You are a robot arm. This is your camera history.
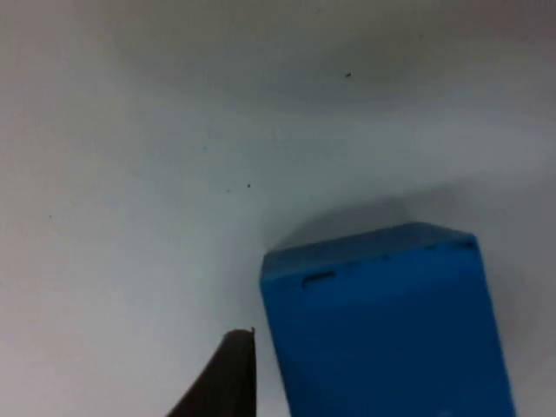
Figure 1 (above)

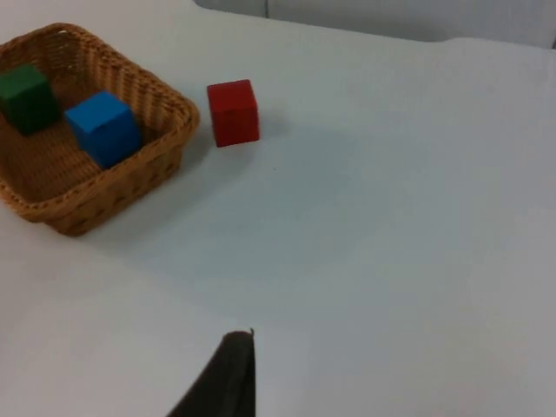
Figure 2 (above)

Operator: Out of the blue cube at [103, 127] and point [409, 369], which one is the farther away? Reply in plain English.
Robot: Seen from the camera, of the blue cube at [103, 127] and point [409, 369] the further one is the blue cube at [103, 127].
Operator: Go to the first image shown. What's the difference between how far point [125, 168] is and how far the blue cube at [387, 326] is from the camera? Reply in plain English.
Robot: From the camera, point [125, 168] is more distant than the blue cube at [387, 326] by 0.046 m.
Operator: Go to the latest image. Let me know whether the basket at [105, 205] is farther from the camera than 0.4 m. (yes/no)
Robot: Yes.
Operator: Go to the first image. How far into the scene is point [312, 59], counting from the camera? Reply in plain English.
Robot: From the lens, point [312, 59] is about 0.164 m away.
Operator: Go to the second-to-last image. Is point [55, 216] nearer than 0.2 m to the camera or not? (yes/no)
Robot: Yes.
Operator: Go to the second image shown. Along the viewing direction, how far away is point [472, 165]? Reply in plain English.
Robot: The distance between the camera and point [472, 165] comes out to 0.550 m.
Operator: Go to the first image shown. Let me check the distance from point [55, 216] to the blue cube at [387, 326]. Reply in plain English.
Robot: The segment joining point [55, 216] and the blue cube at [387, 326] has a length of 0.107 m.
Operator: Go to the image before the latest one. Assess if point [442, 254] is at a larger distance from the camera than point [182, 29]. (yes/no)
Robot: No.
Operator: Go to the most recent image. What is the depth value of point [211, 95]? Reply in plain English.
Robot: The distance from the camera to point [211, 95] is 0.568 m.
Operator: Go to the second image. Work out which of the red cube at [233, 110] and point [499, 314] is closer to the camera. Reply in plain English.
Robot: Of the two, the red cube at [233, 110] and point [499, 314], the one nearest the camera is point [499, 314].
